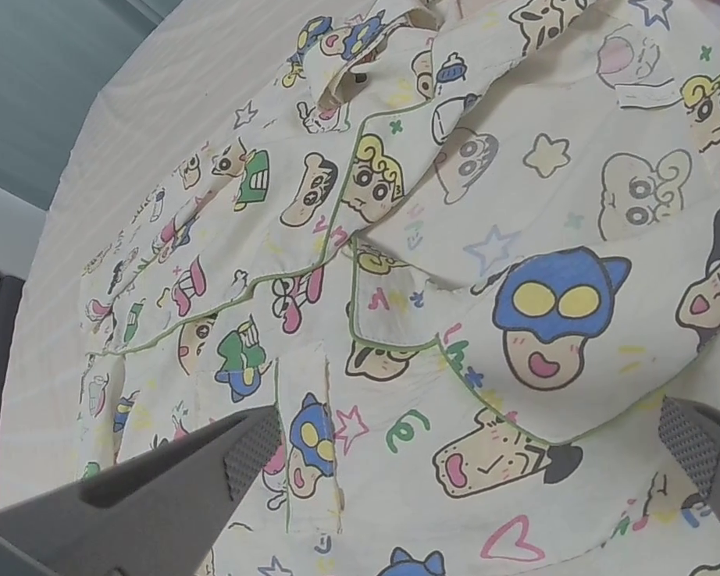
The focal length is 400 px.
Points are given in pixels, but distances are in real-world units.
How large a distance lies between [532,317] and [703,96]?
11.8 centimetres

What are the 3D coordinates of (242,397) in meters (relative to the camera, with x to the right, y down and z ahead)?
(-0.072, 0.067, 0.249)

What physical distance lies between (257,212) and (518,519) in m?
0.242

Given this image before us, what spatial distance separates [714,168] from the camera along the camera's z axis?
105 mm

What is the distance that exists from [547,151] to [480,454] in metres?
0.137

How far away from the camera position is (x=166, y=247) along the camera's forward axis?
0.371 m

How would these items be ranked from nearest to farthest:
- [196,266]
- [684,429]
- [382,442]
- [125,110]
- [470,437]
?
[684,429], [470,437], [382,442], [196,266], [125,110]

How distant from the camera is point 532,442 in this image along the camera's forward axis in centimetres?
14.4

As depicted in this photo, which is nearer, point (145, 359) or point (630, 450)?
point (630, 450)

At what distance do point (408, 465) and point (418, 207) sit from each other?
0.410ft

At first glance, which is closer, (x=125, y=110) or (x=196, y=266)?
(x=196, y=266)

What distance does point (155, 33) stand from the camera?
1041mm

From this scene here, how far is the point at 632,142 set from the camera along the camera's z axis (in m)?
0.139

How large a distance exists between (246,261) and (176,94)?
18.18 inches

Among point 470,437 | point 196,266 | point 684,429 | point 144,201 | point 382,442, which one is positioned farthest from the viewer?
point 144,201

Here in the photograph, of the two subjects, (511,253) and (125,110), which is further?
(125,110)

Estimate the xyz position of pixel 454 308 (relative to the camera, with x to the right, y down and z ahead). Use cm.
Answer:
(3.7, 0.9, 15.7)

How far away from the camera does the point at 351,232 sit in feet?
0.720

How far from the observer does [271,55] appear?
402 mm

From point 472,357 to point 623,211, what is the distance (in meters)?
0.085

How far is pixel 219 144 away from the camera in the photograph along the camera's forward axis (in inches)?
14.35

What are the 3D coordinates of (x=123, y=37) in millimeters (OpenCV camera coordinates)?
(-991, -917, 1342)

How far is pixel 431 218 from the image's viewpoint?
0.202 m
